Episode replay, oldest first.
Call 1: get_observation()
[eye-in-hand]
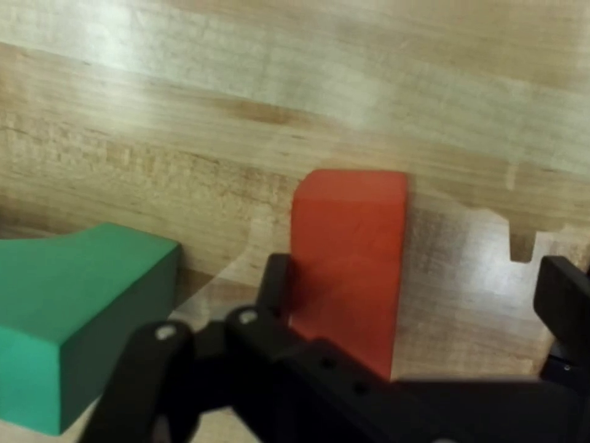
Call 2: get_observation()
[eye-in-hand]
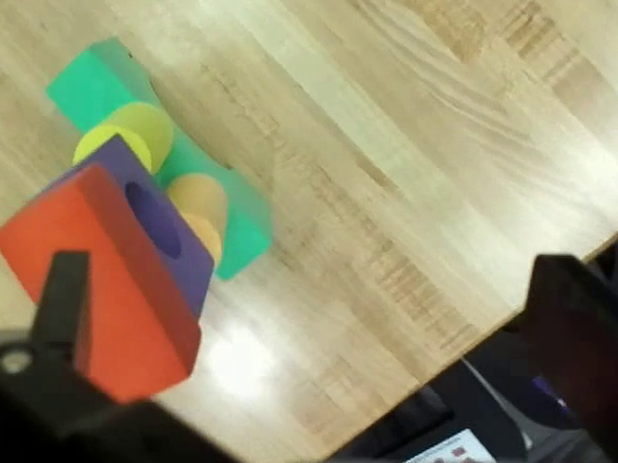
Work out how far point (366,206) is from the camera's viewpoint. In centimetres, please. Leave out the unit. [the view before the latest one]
14.4

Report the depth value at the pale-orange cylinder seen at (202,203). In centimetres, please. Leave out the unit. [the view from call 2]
39.4

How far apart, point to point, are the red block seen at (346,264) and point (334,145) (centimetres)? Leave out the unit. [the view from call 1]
5.2

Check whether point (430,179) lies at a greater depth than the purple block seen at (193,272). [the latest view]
yes

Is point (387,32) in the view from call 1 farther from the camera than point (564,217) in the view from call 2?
no

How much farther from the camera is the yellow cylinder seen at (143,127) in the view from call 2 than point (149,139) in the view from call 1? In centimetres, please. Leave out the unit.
18.6

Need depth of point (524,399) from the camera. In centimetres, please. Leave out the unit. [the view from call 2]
112.3

